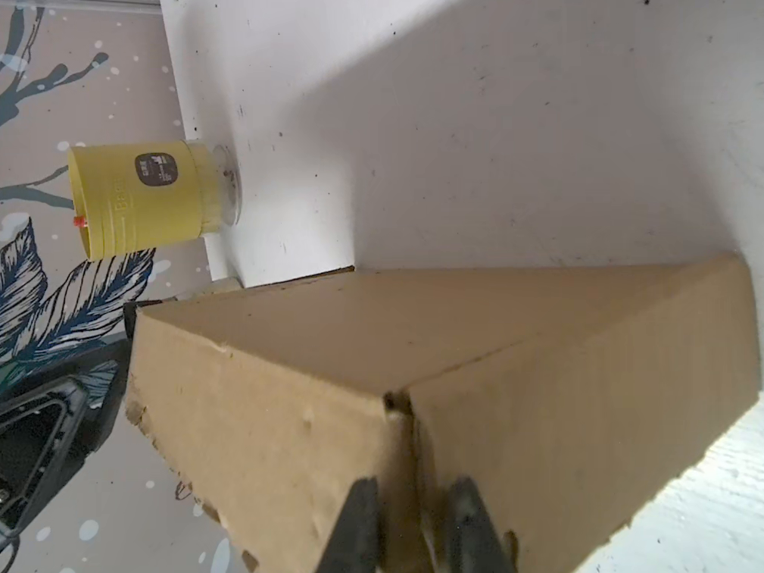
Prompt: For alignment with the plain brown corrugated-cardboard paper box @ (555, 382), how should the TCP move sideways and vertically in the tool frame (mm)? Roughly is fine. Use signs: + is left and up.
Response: (-33, 3)

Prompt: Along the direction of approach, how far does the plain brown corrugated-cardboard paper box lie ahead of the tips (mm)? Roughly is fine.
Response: 26

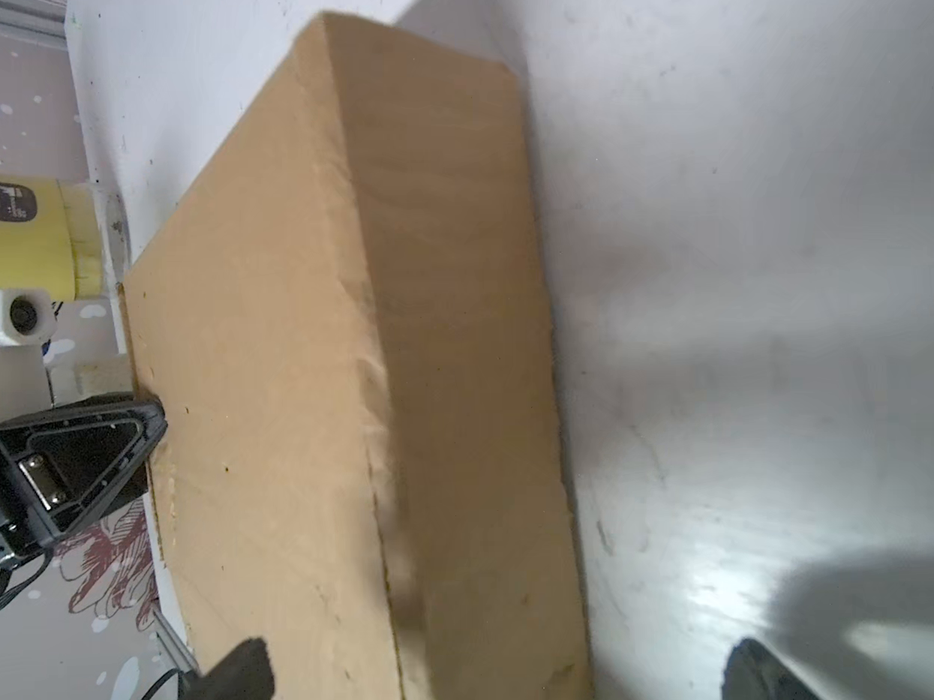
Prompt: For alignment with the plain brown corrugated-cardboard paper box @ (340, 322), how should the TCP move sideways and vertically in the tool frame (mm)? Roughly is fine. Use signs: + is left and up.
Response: (30, 51)

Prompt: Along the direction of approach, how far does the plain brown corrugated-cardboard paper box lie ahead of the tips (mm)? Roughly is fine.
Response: 33

